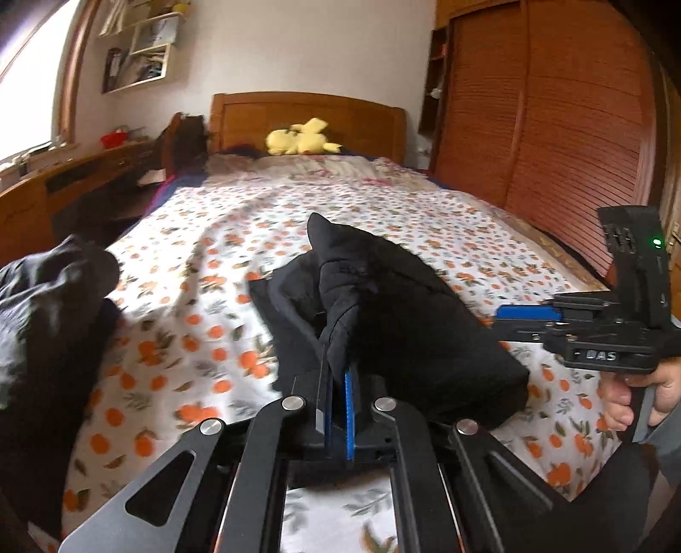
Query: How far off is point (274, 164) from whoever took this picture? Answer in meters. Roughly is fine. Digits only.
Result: 1.4
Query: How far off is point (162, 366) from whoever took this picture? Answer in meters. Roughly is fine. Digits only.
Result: 0.2
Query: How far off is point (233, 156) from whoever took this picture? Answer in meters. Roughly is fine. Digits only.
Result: 1.4
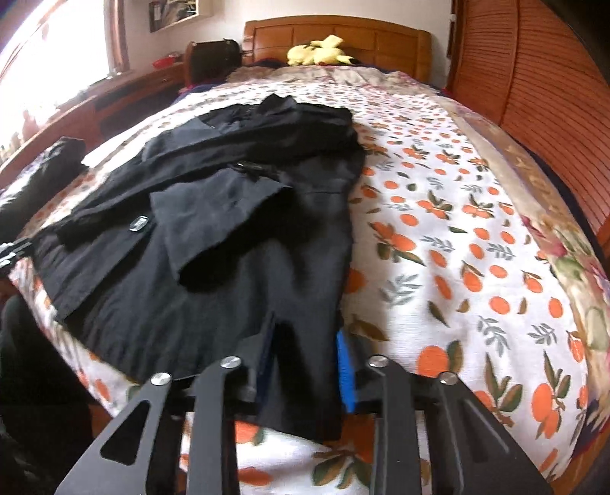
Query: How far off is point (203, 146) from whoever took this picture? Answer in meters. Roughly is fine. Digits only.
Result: 0.3
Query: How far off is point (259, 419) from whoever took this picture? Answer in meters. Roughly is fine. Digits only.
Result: 0.1
